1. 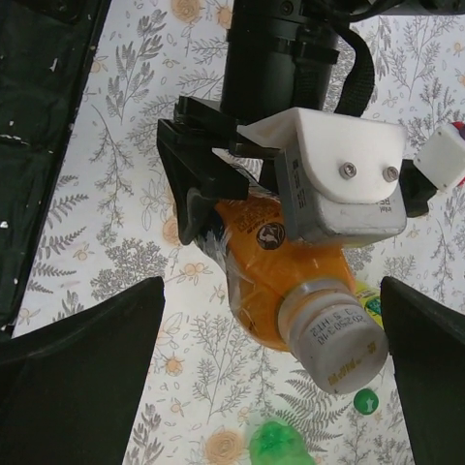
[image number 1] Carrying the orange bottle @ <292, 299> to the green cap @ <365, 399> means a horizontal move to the right in the frame.
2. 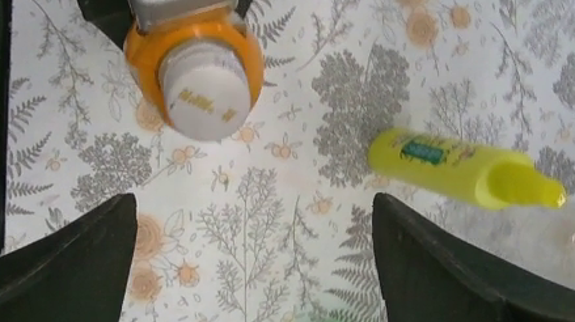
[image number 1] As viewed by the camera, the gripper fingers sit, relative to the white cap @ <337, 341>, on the left.
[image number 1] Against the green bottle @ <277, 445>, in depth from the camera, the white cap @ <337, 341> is closer.
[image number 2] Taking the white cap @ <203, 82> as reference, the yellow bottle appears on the right side in the photo.
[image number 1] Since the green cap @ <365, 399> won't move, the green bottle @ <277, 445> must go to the right in the image to meet it.
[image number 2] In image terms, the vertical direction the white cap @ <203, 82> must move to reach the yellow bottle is down.
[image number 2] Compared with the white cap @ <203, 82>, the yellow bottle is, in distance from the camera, farther.
